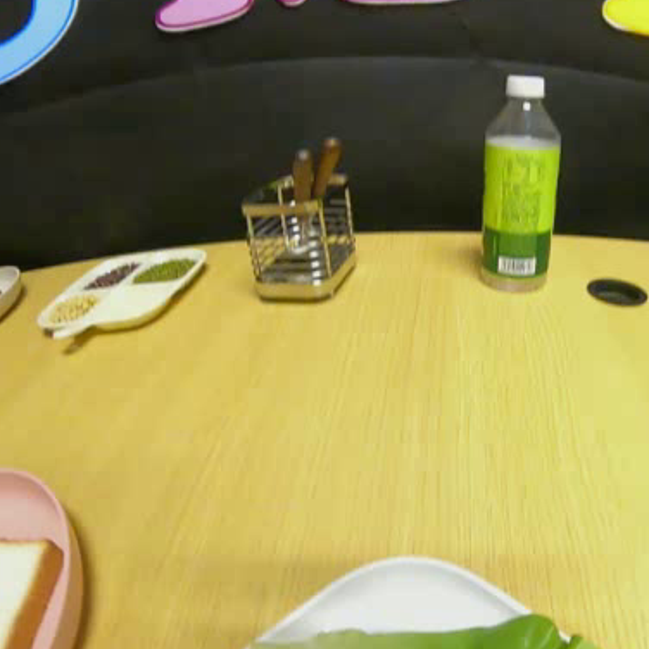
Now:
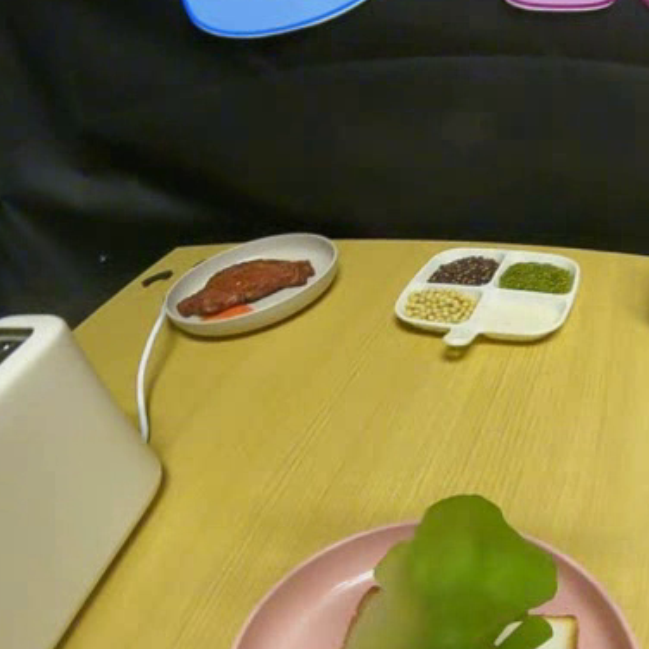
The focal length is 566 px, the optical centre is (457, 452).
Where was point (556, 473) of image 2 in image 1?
[101, 432]
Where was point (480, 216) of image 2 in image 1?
[148, 227]
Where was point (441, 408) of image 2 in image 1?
[44, 393]
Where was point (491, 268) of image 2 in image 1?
[131, 270]
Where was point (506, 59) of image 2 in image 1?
[164, 79]
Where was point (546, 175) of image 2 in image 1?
[197, 178]
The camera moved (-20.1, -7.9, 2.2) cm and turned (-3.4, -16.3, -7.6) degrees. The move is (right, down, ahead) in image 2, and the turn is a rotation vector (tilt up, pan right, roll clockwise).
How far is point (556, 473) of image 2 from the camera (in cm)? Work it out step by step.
Same point in image 1: (101, 432)
Lens distortion: too large to triangulate
Estimated depth ~ 36.7 cm
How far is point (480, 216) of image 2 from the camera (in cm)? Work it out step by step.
Same point in image 1: (148, 227)
Lens distortion: too large to triangulate
Estimated depth ~ 65.1 cm
